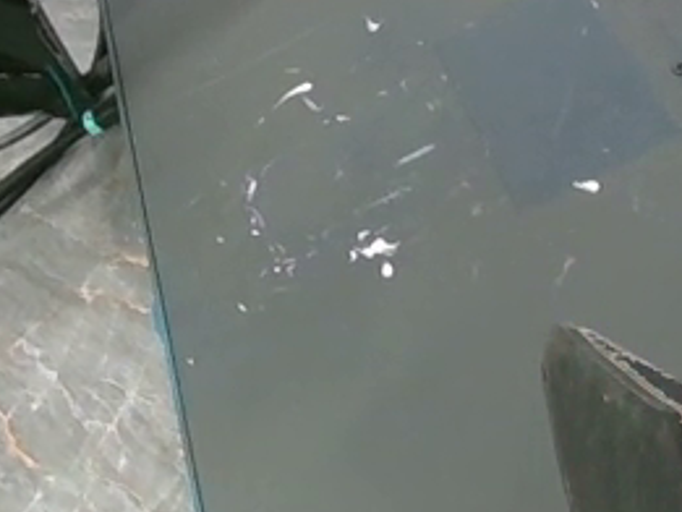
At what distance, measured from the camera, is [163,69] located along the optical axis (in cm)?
41.7

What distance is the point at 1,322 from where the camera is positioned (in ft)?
1.48

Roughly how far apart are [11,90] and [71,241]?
0.07 m

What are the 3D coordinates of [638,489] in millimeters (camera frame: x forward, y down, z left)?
(117, 26, -33)

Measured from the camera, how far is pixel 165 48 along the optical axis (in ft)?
1.39

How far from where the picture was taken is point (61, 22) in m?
0.55

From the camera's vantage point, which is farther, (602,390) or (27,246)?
(27,246)

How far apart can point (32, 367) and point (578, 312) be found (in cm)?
24.5

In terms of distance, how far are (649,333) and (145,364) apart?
204 millimetres

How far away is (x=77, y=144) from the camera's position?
0.49 metres

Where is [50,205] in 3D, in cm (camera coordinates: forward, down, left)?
(47.4, -2.4, 13.7)

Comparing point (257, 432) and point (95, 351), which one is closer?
point (257, 432)

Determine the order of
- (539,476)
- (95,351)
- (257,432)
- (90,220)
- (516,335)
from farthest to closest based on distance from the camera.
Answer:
1. (90,220)
2. (95,351)
3. (257,432)
4. (516,335)
5. (539,476)

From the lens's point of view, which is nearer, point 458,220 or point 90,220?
point 458,220

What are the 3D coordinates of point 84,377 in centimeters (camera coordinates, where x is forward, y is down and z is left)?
(41.2, 4.9, 10.4)

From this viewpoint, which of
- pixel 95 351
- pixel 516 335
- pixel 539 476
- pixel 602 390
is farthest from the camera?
pixel 95 351

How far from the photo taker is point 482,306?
29.8 cm

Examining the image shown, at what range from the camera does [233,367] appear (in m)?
0.33

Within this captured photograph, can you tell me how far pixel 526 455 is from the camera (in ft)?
0.89

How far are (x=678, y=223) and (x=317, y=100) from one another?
0.458ft

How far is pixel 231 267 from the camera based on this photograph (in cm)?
35.0

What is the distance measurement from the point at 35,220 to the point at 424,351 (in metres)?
0.25
